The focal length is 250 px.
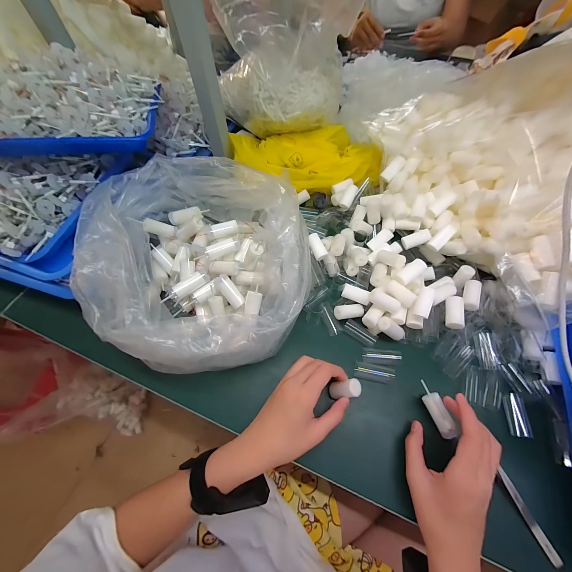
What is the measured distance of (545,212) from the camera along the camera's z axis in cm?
30.5

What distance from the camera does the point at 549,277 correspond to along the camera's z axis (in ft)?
1.002

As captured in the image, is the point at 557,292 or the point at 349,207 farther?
the point at 349,207

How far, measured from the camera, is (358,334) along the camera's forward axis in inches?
14.52

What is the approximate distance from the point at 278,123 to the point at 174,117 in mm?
234

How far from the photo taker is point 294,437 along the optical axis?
267 millimetres

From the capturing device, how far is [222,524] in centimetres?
37.1

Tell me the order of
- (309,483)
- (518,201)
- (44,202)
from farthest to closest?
(309,483), (44,202), (518,201)

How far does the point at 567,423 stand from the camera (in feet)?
0.989

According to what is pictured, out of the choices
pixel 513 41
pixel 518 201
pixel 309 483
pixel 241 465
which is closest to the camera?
pixel 241 465

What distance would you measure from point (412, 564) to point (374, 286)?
0.340 meters

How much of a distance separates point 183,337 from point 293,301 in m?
0.135

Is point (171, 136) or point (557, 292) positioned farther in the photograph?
point (171, 136)

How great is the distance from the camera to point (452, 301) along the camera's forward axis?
1.116ft

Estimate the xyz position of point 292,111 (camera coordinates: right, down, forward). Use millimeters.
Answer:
(11, -303, 433)

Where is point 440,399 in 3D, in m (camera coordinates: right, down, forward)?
(0.191, 0.141, 0.309)

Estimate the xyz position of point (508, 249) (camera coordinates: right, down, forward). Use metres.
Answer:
(0.301, -0.049, 0.338)

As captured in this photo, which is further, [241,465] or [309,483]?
[309,483]

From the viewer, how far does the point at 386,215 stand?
0.422 meters

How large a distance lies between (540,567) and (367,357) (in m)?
0.265

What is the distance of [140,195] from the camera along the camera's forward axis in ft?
1.266

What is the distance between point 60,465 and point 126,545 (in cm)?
162.6

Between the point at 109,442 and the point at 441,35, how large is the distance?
5.775ft
